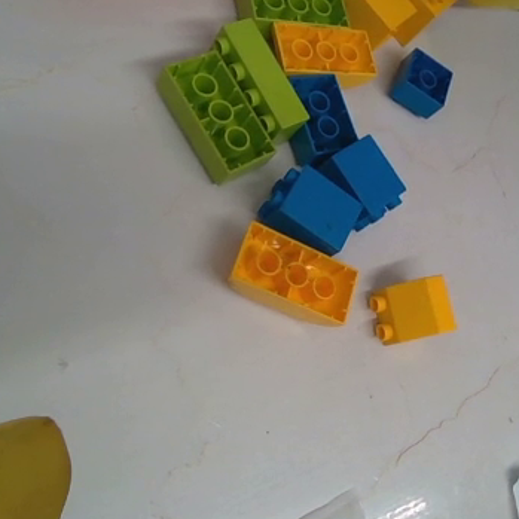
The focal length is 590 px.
> Were the photo reflected across its horizontal midline, where would the blue brick at [362, 170] end up, right or left?
Right
> If the photo were rotated 180 degrees, which side of the blue brick at [362, 170] would the lime green brick at [205, 101] be on, left or right?
Right
